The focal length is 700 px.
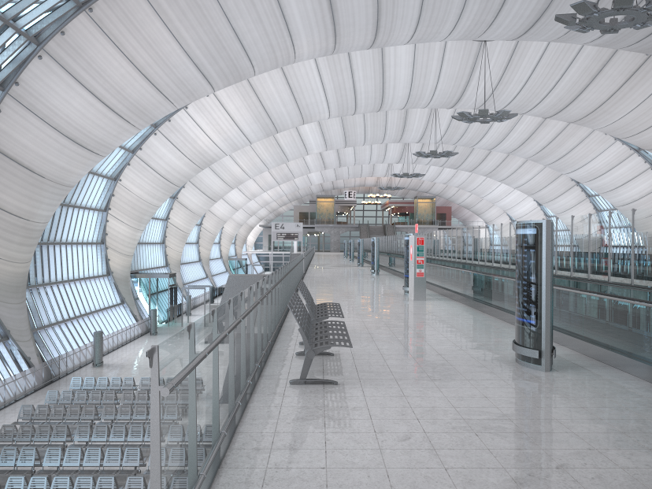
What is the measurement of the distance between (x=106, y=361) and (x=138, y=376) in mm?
5340

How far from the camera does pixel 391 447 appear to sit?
538cm

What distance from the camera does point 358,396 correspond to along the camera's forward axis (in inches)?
282

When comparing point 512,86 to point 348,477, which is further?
point 512,86

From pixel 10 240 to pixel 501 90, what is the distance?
108 feet

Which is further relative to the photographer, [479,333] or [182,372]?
[479,333]

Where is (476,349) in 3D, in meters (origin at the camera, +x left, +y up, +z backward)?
(-2.26, -1.57, -10.43)

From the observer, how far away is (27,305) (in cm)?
3475

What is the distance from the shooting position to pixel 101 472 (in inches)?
737

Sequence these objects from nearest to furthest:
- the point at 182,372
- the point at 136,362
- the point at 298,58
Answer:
the point at 182,372, the point at 298,58, the point at 136,362

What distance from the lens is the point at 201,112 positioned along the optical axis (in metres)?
45.4

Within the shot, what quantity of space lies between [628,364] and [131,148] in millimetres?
40567

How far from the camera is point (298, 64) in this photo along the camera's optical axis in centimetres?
4409

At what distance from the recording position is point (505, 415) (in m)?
6.40

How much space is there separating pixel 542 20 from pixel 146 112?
61.6 feet

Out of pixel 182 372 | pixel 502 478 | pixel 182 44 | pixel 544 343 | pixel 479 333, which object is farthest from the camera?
pixel 182 44

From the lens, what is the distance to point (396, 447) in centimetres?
538

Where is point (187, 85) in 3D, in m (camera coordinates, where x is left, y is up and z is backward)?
(6.27, 7.18, -31.59)

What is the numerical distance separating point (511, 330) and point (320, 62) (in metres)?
34.3

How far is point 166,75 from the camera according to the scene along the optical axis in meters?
30.1

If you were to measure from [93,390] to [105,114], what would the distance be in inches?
465

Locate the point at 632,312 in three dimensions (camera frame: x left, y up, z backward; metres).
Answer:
(-3.82, -0.84, -8.65)

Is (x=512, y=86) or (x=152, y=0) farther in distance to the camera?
(x=512, y=86)
